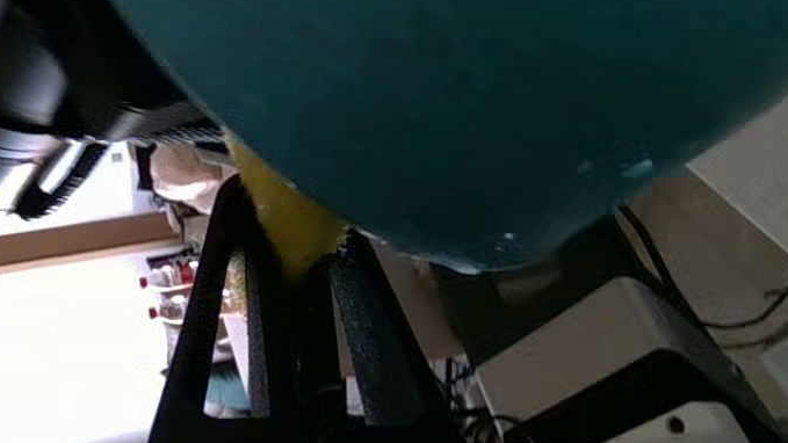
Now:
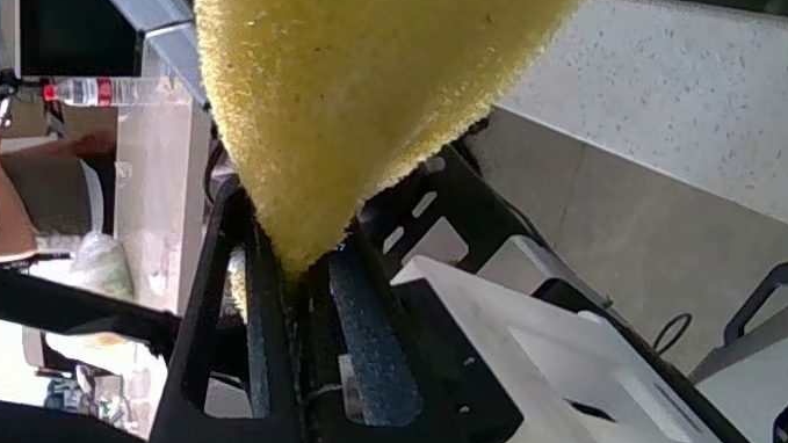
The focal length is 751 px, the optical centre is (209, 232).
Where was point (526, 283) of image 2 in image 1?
[632, 346]
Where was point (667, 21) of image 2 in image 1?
out of view
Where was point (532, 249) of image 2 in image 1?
[646, 301]
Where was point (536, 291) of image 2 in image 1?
[644, 362]
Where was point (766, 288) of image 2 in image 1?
out of view
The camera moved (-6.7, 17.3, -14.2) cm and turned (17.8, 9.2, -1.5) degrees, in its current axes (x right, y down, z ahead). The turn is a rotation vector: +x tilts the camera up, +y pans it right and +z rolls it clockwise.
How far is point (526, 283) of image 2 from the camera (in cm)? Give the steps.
In image 1: (632, 346)
Lens distortion: small
Without the rotation = (632, 346) rotated by (-17.8, -9.2, 1.5) degrees = (511, 596)
Disparity in y = 596 - 283 = 313 px
Pixels from centre = 596 - 232 = 364 px
Depth = (focal length * move down - pixels from centre * move ahead) / disparity = (751 * 17.3 - 364 * (-14.2)) / 313 = (12992.3 - (-5168.8)) / 313 = 18161.1 / 313 = 58.0 cm
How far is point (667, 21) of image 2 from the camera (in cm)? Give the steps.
In image 1: out of view, so can't triangulate
Depth ≈ 44.6 cm
